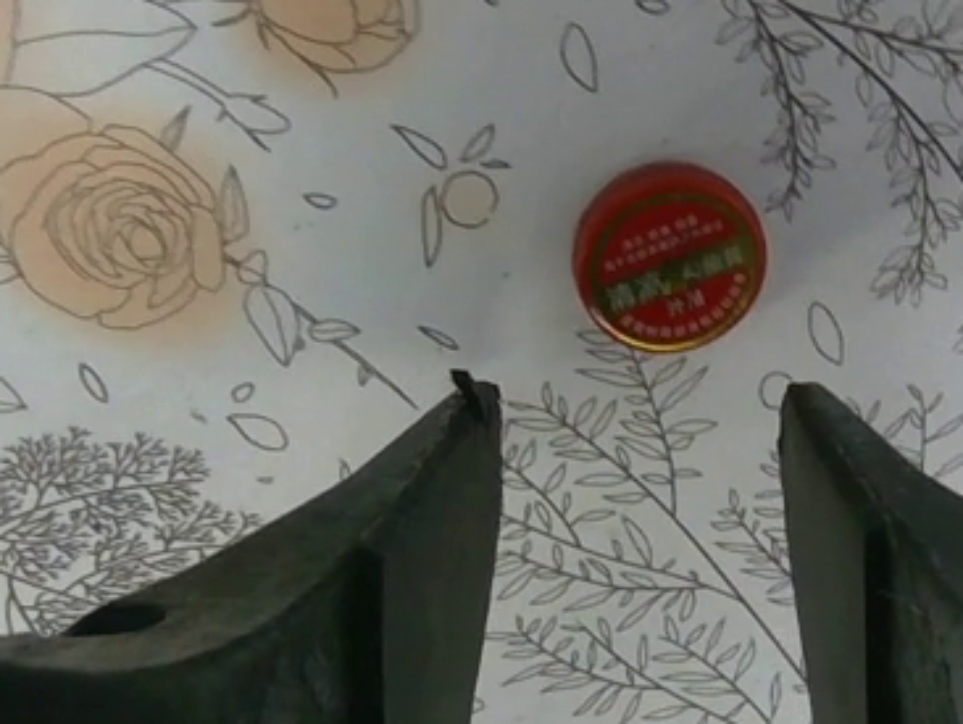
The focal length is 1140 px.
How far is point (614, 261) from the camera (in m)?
0.151
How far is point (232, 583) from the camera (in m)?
0.082
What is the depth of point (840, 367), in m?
0.172
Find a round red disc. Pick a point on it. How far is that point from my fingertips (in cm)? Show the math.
Where the fingertips would meet: pixel (638, 406), depth ~ 14.9 cm
Round red disc: pixel (669, 246), depth ~ 15.1 cm
Ahead = object depth - fingertip depth = 15.1 - 14.9 = 0.2 cm
Right of the fingertips ~ 0.4 cm
Down from the fingertips ~ -2.1 cm
Total distance = sqrt(ahead**2 + right**2 + down**2) = sqrt(0.2**2 + 0.4**2 + (-2.1)**2) = 2.1 cm
